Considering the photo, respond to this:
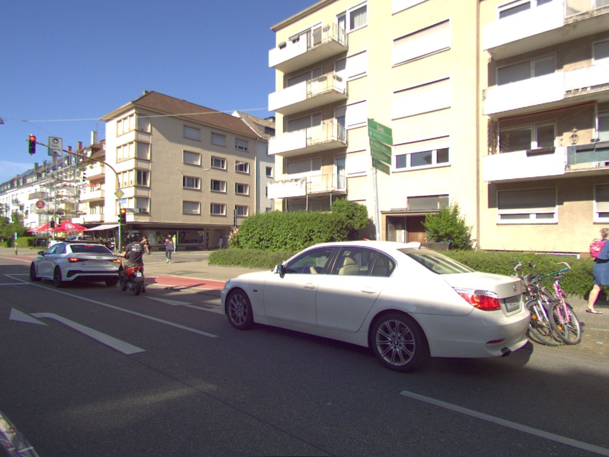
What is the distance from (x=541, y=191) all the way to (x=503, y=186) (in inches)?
56.5

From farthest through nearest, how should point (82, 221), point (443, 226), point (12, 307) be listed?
point (82, 221) > point (443, 226) > point (12, 307)

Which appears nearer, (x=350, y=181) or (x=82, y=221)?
(x=350, y=181)

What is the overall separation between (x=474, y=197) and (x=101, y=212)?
45257 mm

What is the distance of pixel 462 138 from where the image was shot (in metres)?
17.9

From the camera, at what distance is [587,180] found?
600 inches

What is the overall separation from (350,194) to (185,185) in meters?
26.3

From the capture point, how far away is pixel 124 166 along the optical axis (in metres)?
39.3

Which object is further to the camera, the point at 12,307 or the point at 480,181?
the point at 480,181

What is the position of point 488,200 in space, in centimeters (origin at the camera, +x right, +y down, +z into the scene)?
(844, -123, 1759)

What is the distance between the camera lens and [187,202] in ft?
140

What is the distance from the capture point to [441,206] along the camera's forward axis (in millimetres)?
17024

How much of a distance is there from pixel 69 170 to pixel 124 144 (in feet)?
66.1

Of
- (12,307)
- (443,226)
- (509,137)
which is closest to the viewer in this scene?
(12,307)

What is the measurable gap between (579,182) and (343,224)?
9640 millimetres

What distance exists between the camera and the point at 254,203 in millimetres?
50145

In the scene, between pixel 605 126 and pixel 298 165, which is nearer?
pixel 605 126

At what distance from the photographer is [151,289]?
11.2m

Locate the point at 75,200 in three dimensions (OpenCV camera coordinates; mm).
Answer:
(-32358, -3851, 52899)

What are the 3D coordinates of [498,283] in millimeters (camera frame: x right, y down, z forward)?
(1950, 535, 3857)

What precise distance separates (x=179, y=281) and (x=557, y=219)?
1516 cm

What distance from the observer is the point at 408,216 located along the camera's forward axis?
1969cm

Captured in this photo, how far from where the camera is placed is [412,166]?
1968 cm
